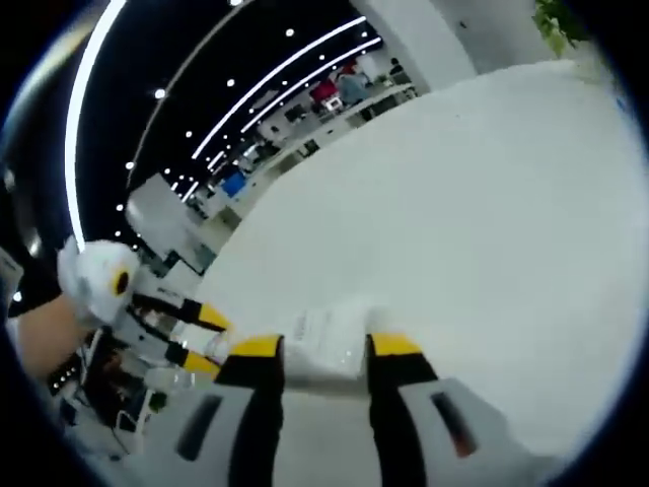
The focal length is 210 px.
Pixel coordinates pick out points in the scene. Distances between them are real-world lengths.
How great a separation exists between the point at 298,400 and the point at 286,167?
3.027 metres

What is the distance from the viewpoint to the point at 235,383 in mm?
63

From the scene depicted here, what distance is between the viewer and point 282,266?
28.9 centimetres

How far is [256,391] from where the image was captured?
61 mm

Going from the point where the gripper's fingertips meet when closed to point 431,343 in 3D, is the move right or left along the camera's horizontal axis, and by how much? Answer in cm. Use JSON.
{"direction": "right", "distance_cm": 5.0}

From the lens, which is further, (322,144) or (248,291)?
(322,144)

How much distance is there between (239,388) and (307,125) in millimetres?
3538

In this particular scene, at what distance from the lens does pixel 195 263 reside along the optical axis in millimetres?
3728

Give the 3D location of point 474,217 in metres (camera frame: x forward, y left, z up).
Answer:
(0.143, -0.122, 0.020)

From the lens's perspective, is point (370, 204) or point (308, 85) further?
point (308, 85)

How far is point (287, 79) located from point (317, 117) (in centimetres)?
239.2

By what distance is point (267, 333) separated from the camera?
0.200m

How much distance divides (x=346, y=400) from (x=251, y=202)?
2.827 m

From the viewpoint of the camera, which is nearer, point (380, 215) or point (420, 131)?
point (380, 215)

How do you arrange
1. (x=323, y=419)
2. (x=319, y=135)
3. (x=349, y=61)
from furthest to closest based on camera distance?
(x=349, y=61) → (x=319, y=135) → (x=323, y=419)

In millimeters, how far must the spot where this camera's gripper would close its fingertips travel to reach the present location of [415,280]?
62

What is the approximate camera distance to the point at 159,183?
343.5 cm

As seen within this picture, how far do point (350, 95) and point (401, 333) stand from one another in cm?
406.0

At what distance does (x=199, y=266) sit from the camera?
3773 mm

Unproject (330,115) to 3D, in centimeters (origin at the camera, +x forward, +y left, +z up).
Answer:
(326.7, -8.4, 223.1)

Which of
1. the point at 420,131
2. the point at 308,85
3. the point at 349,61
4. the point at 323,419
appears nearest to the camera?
the point at 323,419

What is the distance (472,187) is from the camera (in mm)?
166

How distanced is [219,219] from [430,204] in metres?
3.739

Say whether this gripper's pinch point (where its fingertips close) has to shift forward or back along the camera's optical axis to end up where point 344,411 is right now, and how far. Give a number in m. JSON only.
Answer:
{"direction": "back", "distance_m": 0.028}

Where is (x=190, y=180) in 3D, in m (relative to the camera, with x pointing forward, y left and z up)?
(4.563, 3.524, 1.612)

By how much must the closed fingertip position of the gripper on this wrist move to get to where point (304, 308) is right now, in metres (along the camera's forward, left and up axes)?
(0.067, 0.031, -0.009)

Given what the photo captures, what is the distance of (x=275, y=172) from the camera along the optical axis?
264.6 cm
